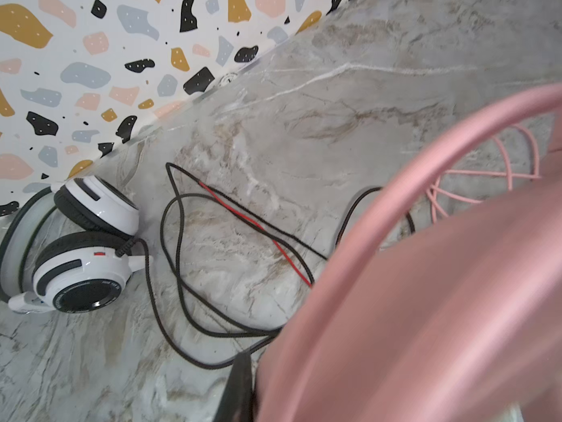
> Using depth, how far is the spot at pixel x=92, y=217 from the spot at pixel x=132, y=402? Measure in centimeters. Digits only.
20.2
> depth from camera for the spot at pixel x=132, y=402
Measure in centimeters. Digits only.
29.5
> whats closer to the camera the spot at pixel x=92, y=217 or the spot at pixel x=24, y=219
spot at pixel x=92, y=217
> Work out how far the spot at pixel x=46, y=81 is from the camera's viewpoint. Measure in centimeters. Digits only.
36.2
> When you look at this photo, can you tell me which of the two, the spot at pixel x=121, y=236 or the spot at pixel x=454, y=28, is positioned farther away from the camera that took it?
spot at pixel x=454, y=28
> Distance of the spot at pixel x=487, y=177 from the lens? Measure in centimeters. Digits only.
34.1
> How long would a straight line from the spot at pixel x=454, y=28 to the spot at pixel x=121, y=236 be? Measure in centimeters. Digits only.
56.7
